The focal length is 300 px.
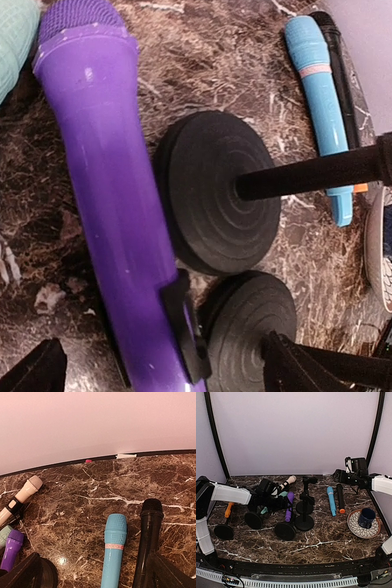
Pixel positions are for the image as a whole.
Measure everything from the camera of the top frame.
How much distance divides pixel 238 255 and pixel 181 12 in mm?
186

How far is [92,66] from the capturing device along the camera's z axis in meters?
0.10

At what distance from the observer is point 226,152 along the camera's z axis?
0.606 feet

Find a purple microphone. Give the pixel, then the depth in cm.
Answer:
(105,186), 10.5 cm

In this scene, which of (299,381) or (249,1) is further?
(249,1)

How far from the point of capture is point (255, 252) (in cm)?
19.4

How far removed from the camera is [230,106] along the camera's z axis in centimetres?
22.4

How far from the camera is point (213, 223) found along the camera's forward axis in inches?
6.74

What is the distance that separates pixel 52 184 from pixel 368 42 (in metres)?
0.70

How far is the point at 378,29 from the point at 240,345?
2.226 feet

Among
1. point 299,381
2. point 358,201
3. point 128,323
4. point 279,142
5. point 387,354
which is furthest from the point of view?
point 387,354

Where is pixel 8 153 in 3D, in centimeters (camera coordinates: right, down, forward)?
(-8.5, -2.0, 11.9)

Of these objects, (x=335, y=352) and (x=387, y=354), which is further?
(x=387, y=354)

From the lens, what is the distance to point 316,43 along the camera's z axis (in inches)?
11.06

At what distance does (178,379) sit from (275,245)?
157 mm

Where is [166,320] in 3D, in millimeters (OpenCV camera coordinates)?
(-10, 47, 106)

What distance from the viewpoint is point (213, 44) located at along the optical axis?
0.736 feet

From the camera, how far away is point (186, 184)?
0.16 meters
